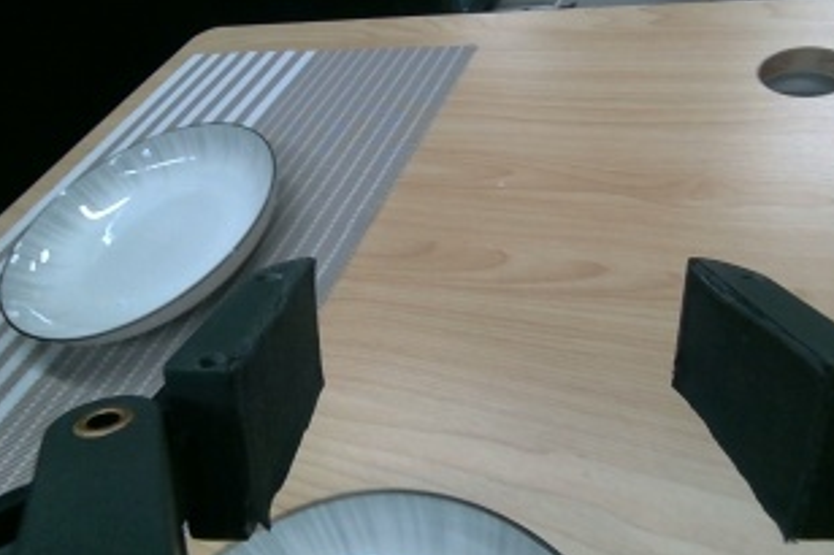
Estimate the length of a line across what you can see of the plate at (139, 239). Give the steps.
Real size ≈ 17.2 cm
Opposite edges: (10, 319), (272, 156)
Size in pixels = √((272 - 10)² + (319 - 156)²) = 309 px
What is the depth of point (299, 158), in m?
0.41
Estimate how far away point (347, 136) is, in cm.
41.0
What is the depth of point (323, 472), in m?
0.25
